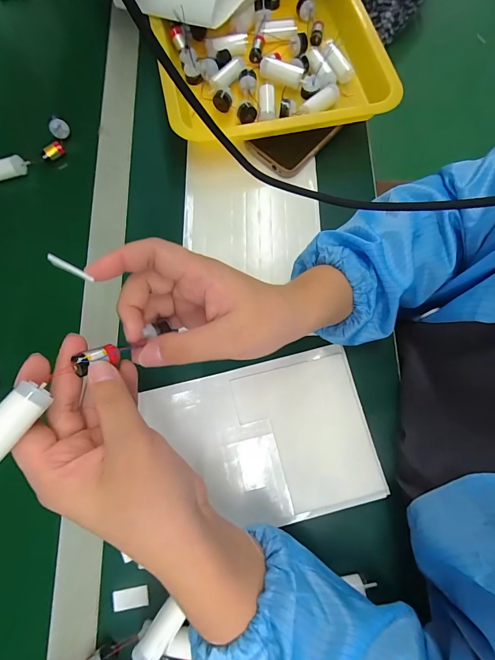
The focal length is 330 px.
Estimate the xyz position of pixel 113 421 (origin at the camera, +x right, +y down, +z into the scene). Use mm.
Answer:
(-79, 54, 196)

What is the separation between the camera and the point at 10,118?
1.925 feet

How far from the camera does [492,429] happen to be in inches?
8.47

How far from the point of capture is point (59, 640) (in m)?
0.287

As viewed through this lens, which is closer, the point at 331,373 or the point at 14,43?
the point at 331,373

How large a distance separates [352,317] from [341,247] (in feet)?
0.203

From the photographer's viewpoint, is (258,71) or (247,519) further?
(258,71)

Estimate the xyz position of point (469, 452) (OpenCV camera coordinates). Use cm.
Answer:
(15.4, 8.4, 22.9)

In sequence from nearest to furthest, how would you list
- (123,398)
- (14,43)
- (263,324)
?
(123,398) < (263,324) < (14,43)

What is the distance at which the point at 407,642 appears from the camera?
0.225 metres

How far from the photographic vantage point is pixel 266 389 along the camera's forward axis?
1.105ft

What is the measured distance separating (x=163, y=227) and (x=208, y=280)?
199 millimetres

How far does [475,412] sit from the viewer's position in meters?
0.232

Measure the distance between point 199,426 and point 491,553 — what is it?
0.761 ft

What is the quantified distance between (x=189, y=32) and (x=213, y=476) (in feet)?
1.722

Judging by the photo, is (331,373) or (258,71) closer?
(331,373)

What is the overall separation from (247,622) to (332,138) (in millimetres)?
464

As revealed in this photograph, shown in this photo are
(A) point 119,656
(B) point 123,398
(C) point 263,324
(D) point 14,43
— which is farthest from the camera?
(D) point 14,43

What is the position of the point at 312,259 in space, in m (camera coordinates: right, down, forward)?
(0.061, -0.066, 0.310)

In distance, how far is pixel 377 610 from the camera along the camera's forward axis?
0.758 ft

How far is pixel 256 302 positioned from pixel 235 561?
0.547 feet

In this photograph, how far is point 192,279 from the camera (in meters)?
0.226

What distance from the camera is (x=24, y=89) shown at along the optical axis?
0.567 meters
